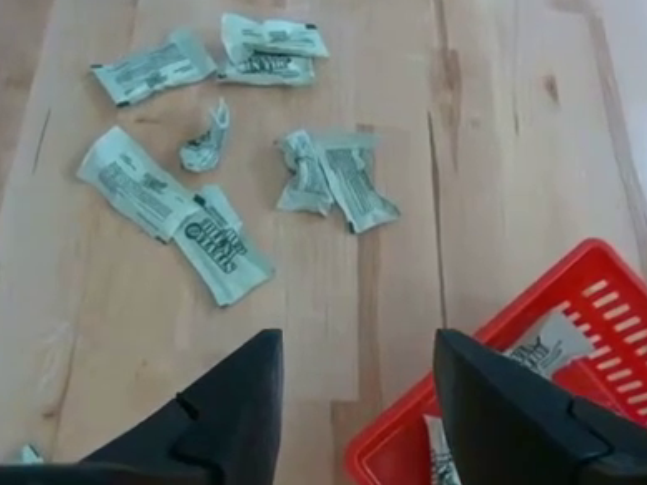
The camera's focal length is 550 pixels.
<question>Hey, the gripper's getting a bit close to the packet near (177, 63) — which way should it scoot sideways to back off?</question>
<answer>right</answer>
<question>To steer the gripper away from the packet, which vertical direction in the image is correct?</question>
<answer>down</answer>
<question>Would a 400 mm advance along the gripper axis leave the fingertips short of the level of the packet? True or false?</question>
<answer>false</answer>
